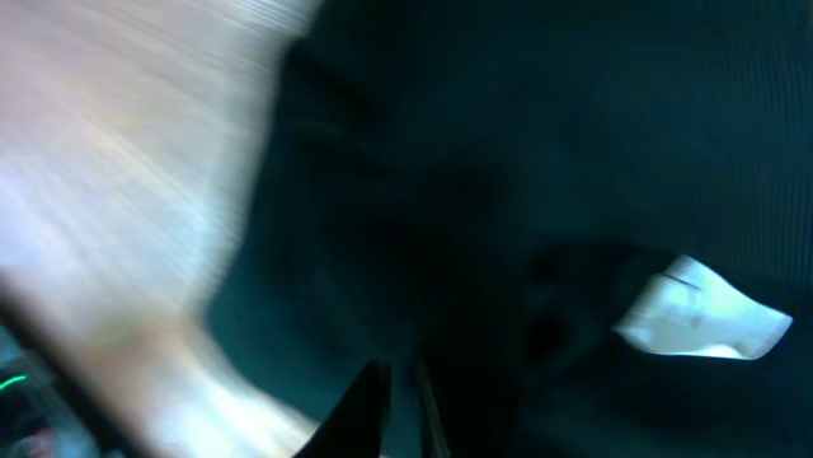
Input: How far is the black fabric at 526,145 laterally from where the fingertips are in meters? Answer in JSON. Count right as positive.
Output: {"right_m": 0.042}
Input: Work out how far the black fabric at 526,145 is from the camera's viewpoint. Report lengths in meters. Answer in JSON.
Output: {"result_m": 0.140}
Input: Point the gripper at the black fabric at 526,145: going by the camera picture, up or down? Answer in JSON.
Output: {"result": "up"}
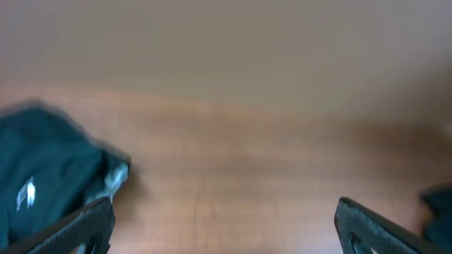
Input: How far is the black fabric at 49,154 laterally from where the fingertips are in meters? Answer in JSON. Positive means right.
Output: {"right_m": -0.254}
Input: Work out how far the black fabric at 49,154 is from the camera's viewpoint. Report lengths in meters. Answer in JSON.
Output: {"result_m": 0.326}
